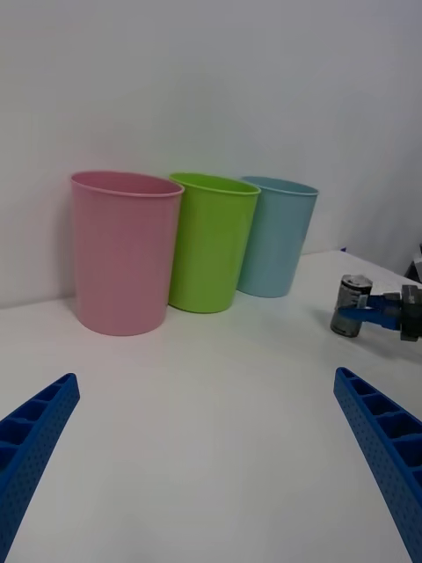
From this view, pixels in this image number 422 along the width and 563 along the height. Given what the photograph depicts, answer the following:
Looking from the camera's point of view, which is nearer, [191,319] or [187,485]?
[187,485]

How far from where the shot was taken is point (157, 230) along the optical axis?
17.89 inches

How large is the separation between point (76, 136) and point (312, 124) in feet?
1.69

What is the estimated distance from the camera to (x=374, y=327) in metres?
0.63

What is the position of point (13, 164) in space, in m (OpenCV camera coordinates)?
(-0.264, -0.161, 0.462)

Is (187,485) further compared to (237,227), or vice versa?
(237,227)

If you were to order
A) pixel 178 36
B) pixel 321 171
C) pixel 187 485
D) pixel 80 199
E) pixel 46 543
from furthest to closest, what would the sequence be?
pixel 321 171 > pixel 178 36 > pixel 80 199 > pixel 187 485 > pixel 46 543

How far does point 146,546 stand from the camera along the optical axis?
268 millimetres

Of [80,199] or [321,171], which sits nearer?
[80,199]

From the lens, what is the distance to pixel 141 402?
39.9 cm

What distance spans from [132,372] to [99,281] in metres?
0.13

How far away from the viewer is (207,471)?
329 mm

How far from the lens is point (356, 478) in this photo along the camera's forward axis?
345mm

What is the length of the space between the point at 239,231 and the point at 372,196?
0.69 metres

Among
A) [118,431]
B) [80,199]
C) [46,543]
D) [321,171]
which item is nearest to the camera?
[46,543]

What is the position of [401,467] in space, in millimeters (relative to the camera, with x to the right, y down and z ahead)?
(52, 50, 93)

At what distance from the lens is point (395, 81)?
0.86 m

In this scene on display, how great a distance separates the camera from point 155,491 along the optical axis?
306mm

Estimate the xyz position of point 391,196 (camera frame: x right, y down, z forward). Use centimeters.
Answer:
(60.0, -28.6, 113.1)

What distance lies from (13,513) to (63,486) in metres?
0.24

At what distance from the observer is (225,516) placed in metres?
0.29

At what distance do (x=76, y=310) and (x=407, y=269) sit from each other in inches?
56.48

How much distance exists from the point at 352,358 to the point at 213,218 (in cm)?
30.5
